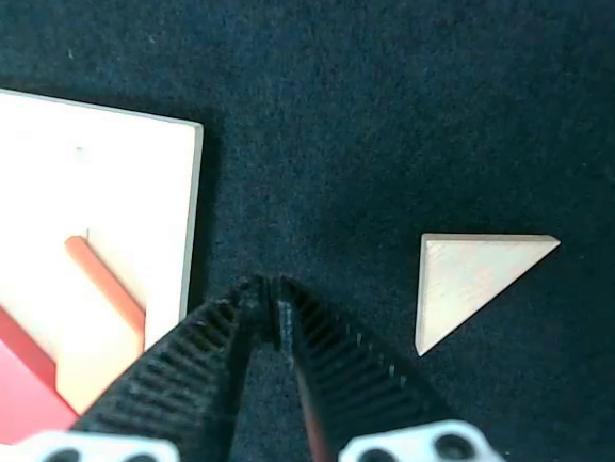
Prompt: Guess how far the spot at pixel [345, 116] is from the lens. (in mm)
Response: It's about 130 millimeters away.

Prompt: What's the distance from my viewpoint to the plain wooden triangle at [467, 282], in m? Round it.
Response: 0.14 meters or so.

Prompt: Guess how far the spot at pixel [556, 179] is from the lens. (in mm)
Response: I'd say 134 millimeters.

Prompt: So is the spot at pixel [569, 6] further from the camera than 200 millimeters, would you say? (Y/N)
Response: N

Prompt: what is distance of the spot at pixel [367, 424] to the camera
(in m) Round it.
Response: Its depth is about 0.08 meters.

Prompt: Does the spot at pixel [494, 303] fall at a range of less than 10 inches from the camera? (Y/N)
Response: Y

